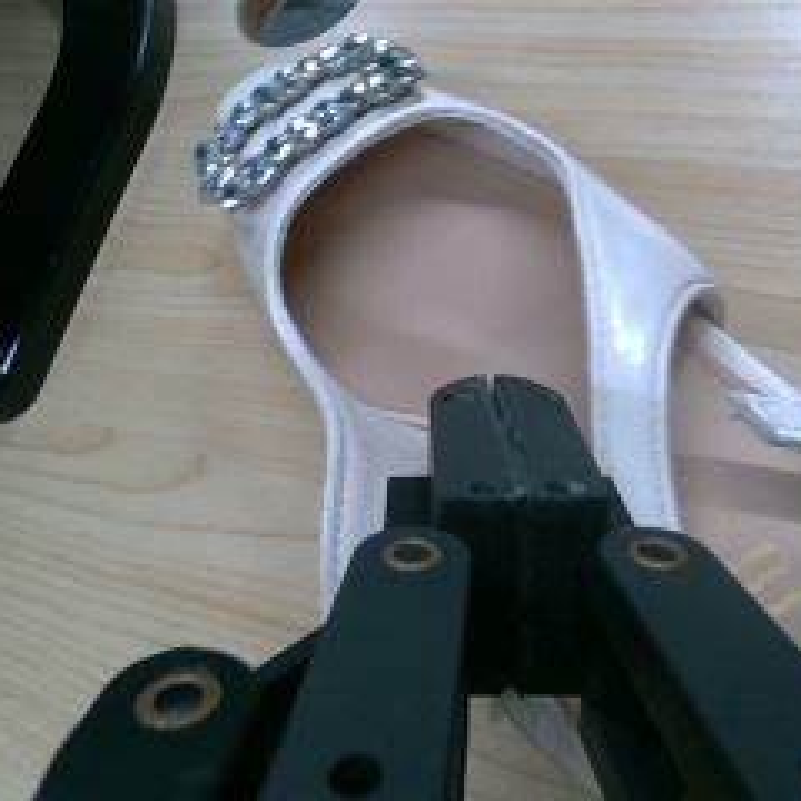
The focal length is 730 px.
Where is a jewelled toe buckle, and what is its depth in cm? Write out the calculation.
Position in the image: (238, 175)
Endpoints: (200, 178), (397, 47)
Size in pixels = sqrt((397 - 200)**2 + (178 - 47)**2) = 237 px
Physical size ~ 5.9 cm
Depth = focal length * physical size / size in pixels = 730 * 5.9 / 237 = 18.2 cm
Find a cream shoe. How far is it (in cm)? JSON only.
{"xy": [452, 258], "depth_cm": 18.2}
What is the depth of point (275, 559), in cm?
17.7
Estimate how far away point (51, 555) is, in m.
0.196
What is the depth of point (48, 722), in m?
0.179
